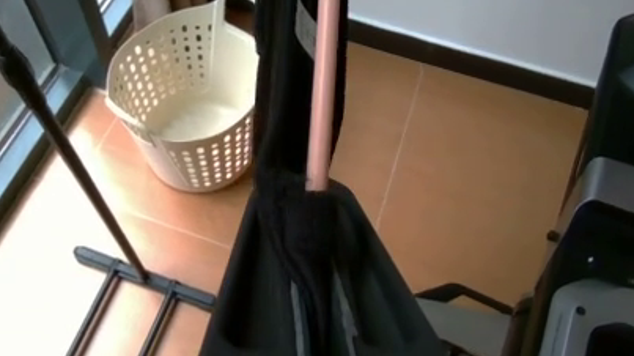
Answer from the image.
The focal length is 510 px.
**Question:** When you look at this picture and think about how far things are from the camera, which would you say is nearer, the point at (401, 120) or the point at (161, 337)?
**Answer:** the point at (161, 337)

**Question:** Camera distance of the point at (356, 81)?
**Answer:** 169 cm

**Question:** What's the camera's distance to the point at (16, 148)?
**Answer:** 135 cm

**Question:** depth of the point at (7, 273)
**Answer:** 123 cm

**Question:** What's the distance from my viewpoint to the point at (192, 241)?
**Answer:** 132 cm

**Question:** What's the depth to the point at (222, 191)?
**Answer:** 140 cm

